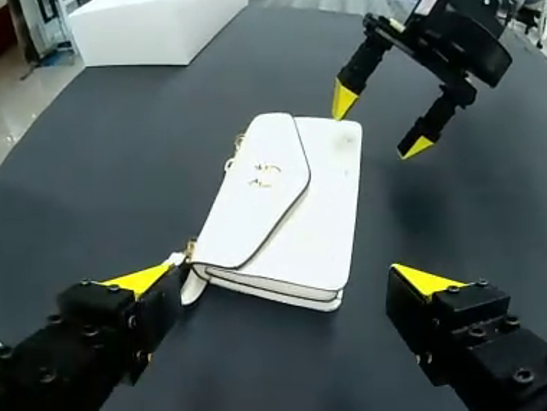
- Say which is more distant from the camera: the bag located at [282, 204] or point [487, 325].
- The more distant is the bag located at [282, 204].
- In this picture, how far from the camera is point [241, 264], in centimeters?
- I'd estimate 24.5 cm.
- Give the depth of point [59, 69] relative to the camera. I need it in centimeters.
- Roughly 245.9 cm.
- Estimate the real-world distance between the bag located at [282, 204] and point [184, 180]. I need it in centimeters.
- Roughly 15.8 cm.
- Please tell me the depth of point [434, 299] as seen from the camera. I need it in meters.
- About 0.080 m.
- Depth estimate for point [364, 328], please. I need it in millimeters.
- 263 mm from the camera.
